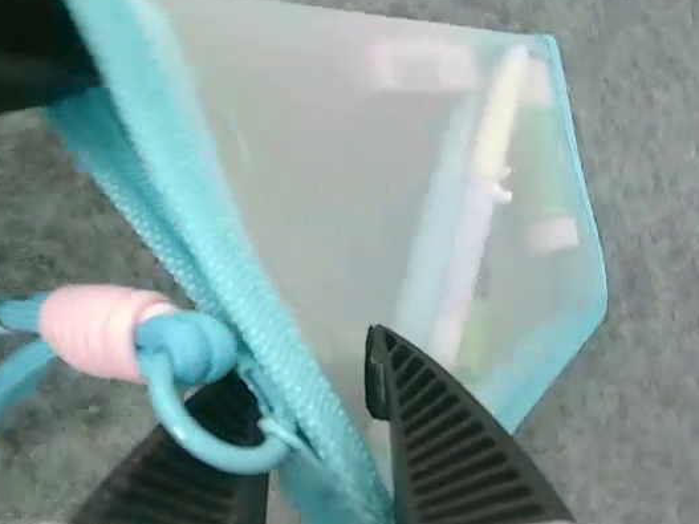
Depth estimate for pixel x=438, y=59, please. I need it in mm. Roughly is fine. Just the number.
245
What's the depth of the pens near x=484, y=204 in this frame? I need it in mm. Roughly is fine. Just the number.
240
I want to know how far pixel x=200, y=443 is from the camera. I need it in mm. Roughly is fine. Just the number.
89
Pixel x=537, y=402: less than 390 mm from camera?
yes
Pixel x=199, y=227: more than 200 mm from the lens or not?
no
